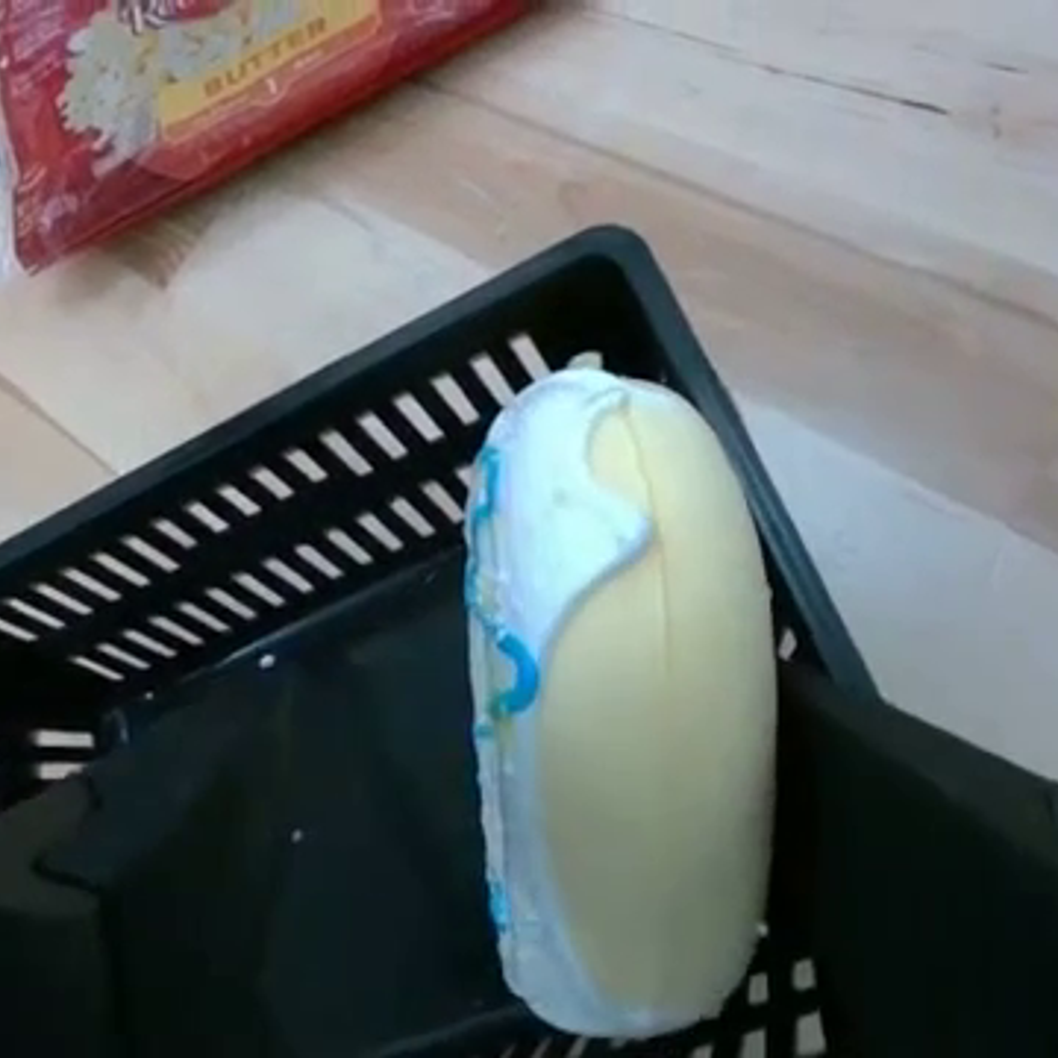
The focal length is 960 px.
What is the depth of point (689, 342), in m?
0.133
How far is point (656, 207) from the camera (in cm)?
20.5
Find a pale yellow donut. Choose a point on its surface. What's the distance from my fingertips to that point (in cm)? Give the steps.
Where the fingertips would meet: at (538, 697), depth ≈ 10.9 cm
Pale yellow donut: at (618, 677), depth ≈ 8.5 cm
Ahead = object depth - fingertip depth = 8.5 - 10.9 = -2.4 cm
Right of the fingertips ≈ 0.5 cm
Down from the fingertips ≈ -0.6 cm
Straight-line distance = √(ahead² + right² + down²) = √((-2.4)² + 0.5² + (-0.6)²) = 2.5 cm
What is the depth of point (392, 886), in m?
0.180
